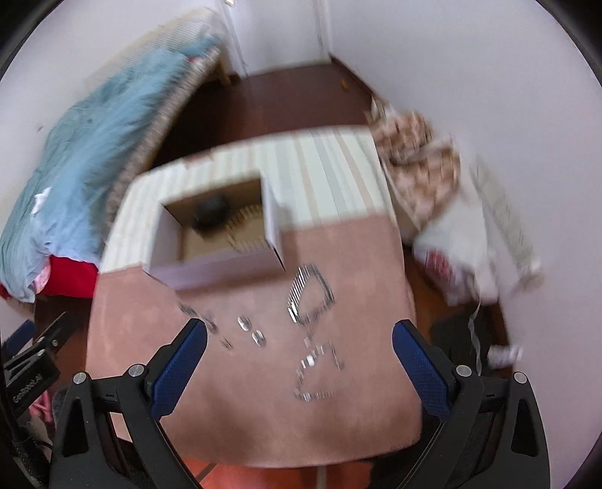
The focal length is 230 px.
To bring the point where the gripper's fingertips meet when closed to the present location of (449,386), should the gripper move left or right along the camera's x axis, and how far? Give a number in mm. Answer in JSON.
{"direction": "right", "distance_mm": 49}

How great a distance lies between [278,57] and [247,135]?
132.6cm

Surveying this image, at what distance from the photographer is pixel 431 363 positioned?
70mm

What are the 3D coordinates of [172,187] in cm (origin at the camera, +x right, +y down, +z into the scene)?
(-27.1, -14.7, 42.7)

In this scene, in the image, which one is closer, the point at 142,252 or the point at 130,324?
the point at 130,324

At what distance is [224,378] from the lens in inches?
10.01

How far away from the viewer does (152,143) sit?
2.072 ft

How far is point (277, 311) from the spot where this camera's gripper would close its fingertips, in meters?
0.161

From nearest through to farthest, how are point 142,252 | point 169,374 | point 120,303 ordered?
point 169,374
point 120,303
point 142,252

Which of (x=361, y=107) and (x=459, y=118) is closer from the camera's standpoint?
(x=459, y=118)

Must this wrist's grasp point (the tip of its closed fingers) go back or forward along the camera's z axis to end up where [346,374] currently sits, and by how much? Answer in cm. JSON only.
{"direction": "forward", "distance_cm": 10.9}

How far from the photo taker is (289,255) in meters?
0.316

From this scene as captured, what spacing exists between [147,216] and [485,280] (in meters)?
0.836

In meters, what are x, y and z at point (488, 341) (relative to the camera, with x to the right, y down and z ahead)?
(0.621, 0.280, 0.533)

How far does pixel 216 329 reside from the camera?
0.285m

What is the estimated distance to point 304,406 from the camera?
9.00 inches

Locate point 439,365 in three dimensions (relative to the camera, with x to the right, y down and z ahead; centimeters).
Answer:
(5.2, 4.0, 6.7)

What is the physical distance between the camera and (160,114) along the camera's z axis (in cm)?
68.5

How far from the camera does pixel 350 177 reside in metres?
0.360

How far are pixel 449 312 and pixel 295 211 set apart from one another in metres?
0.621

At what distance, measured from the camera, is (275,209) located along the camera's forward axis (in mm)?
330

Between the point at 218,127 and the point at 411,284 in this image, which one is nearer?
the point at 411,284

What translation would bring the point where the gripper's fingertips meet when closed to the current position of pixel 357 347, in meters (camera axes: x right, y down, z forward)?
(0.067, 0.070, 0.122)

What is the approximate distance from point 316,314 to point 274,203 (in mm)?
170

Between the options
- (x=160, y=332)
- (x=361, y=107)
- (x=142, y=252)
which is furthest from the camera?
(x=361, y=107)

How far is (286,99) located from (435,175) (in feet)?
4.018

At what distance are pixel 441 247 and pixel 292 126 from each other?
103.1 cm
